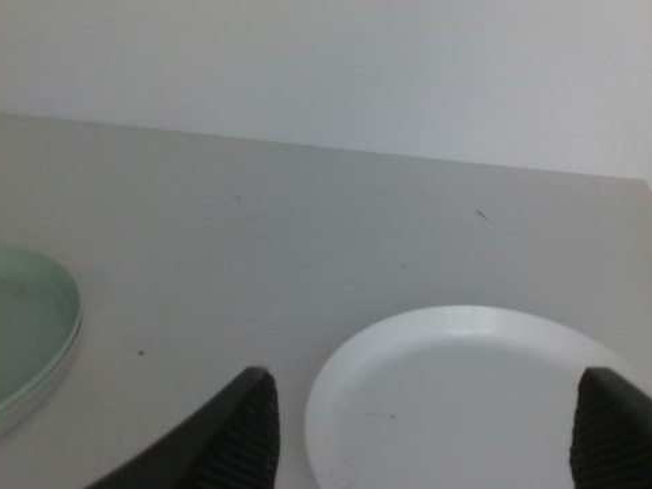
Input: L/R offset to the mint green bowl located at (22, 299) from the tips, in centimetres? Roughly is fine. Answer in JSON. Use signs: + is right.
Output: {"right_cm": -25}
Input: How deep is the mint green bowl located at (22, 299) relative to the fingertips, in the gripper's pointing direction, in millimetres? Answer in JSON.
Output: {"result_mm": 257}
